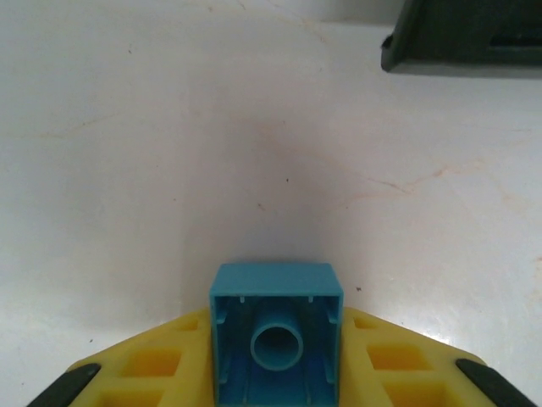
how about the blue brick at 276,292, is it farther than 3 cm from the camera
A) No B) Yes
Answer:
B)
how about the surface at 369,236, is it farther than 20 cm from the camera
A) No B) Yes
Answer:
A)
how about the black bin at 457,42, is it farther than 9.3 cm from the camera
A) Yes B) No
Answer:
B)
how about the surface at 323,68, is it farther than 5.7 cm from the camera
A) No B) Yes
Answer:
B)
how about the surface at 64,213, is it farther than 8 cm from the camera
A) No B) Yes
Answer:
B)
how about the surface at 24,147, is it farther than 14 cm from the camera
A) No B) Yes
Answer:
A)
From the camera, how far is the surface at 196,290?
A) 10.2 cm B) 87.7 cm C) 42.8 cm D) 20.9 cm
Answer:
A)
